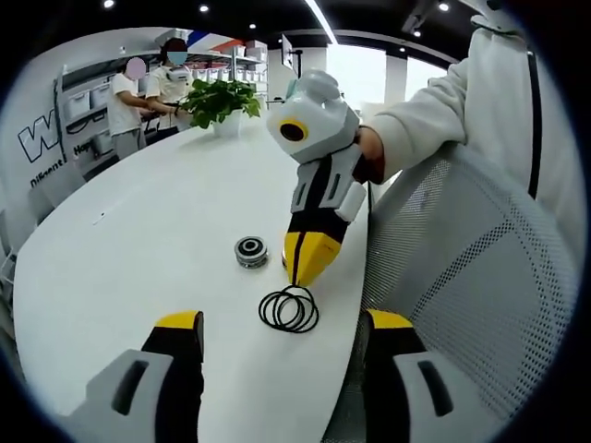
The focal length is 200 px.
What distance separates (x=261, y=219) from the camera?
1.046 feet

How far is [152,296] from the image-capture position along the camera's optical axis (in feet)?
0.633

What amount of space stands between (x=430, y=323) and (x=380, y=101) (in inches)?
209.38

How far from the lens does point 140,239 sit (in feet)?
0.898

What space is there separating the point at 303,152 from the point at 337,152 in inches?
1.38

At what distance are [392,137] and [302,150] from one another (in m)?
0.117

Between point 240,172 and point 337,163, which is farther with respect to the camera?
point 240,172

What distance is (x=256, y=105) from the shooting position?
0.705 metres

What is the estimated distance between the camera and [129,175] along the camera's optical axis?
20.80 inches

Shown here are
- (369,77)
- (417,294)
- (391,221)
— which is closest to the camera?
(417,294)

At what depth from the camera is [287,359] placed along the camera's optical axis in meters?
0.152

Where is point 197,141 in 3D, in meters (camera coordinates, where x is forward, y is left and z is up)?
(0.784, 0.443, 0.389)

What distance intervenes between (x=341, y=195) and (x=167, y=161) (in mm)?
690

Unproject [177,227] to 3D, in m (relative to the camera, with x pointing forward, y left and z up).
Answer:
(0.300, 0.198, -0.005)

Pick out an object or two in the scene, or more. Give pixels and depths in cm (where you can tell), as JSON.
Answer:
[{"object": "rings", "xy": [288, 309]}, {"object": "wheel", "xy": [250, 250], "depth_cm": 23.7}]

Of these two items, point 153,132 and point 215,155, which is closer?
point 215,155

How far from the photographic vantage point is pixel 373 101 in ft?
12.816

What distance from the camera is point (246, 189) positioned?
398 mm
